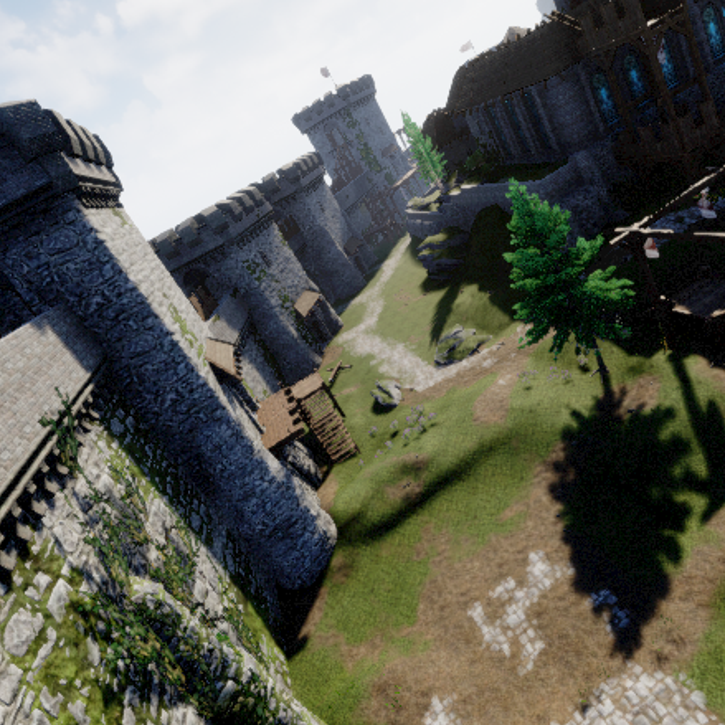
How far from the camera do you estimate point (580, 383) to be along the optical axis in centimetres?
2734

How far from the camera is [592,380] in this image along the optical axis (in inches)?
1067

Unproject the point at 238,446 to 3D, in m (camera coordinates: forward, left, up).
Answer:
(24.56, 5.50, -3.66)

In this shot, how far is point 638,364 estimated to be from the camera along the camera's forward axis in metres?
25.8

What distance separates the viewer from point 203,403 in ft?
78.2

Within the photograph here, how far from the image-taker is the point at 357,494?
28519 millimetres

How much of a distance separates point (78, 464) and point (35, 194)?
1062 centimetres

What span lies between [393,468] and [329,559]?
5.54 metres

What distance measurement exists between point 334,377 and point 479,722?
31.7m

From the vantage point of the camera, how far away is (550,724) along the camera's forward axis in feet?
51.6

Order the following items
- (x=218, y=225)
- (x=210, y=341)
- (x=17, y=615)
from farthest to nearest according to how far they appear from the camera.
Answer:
(x=218, y=225) > (x=210, y=341) > (x=17, y=615)

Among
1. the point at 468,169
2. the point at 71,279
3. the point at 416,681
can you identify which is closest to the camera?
the point at 416,681

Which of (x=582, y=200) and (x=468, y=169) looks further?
(x=468, y=169)

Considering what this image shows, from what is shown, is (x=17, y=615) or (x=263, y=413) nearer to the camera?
(x=17, y=615)

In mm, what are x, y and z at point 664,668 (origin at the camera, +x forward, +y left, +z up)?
(15156, -8448, -8425)

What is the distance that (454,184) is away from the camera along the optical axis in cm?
5404

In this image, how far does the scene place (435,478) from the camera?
27488mm

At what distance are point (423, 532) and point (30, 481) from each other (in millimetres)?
17240

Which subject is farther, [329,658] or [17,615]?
[329,658]

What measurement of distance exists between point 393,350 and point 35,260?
95.4 ft

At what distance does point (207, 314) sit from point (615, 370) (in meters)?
28.8

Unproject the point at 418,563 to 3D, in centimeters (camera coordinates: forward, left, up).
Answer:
(2424, -255, -878)

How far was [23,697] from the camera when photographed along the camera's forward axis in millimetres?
10373
